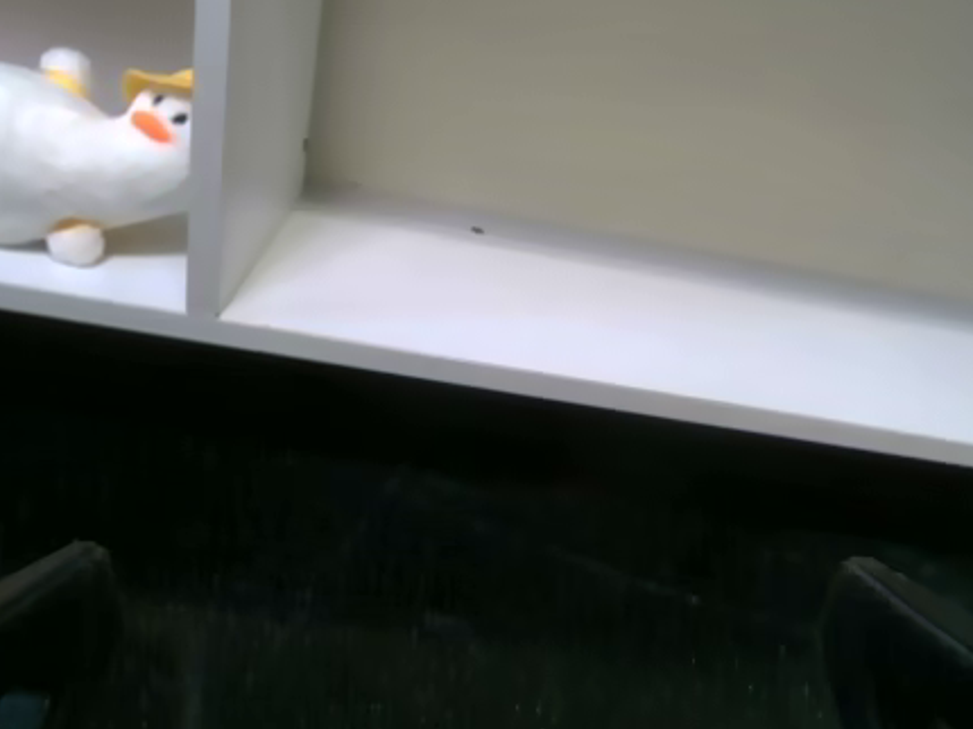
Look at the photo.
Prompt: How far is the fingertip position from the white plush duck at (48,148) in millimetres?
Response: 281 millimetres

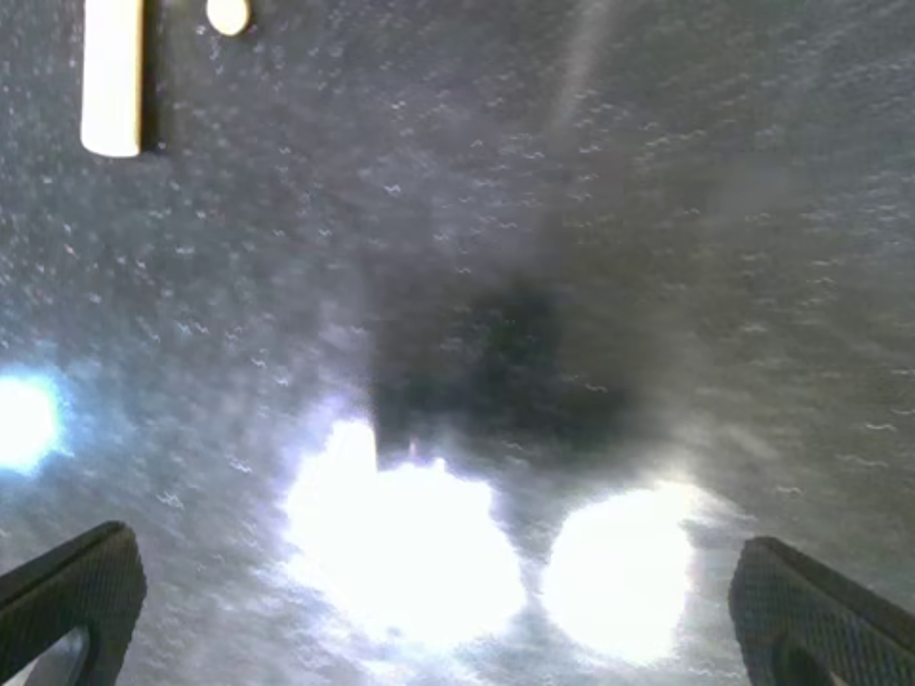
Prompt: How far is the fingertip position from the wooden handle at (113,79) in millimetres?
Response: 174 millimetres

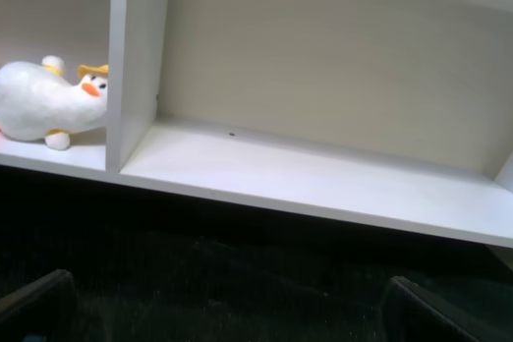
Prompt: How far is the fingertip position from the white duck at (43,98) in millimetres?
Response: 282 millimetres

